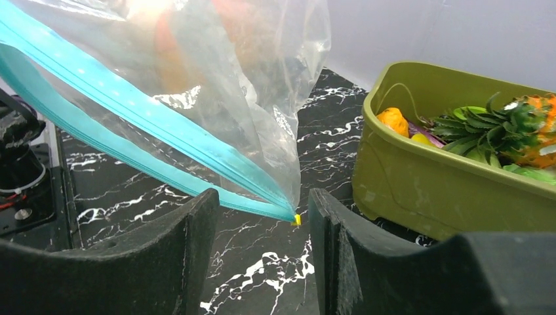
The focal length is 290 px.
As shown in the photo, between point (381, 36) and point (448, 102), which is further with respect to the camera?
point (381, 36)

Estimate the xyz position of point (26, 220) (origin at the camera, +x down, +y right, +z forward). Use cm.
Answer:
(8.4, -35.2, 39.3)

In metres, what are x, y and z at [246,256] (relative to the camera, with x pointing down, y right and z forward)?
(0.128, -0.043, 0.381)

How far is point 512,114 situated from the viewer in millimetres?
372

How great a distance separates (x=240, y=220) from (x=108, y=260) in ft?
1.254

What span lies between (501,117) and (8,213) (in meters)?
0.692

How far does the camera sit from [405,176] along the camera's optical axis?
34.9 centimetres

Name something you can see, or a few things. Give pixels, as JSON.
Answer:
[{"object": "zipper", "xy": [151, 134]}]

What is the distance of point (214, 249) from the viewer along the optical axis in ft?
1.265

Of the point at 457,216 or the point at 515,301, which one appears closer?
the point at 515,301

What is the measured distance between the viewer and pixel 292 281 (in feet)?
1.177

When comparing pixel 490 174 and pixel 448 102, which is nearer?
pixel 490 174

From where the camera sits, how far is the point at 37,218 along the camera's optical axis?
1.299ft

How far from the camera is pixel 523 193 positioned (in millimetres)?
289

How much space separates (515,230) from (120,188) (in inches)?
21.41

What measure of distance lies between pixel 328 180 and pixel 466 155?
0.208 m

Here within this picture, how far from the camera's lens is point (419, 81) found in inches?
20.34

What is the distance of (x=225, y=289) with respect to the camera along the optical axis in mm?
346
